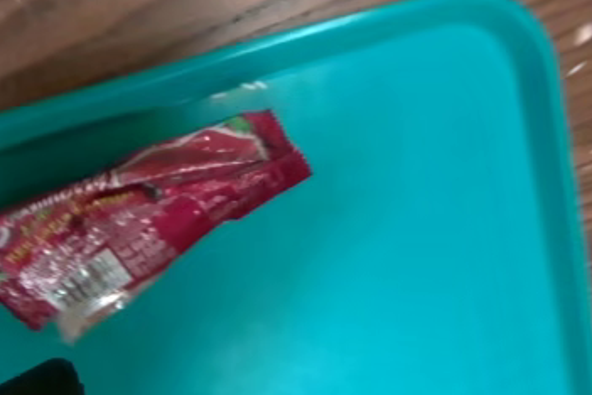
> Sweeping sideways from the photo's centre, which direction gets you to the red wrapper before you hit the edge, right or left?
left
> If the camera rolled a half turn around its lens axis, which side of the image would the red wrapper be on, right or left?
right
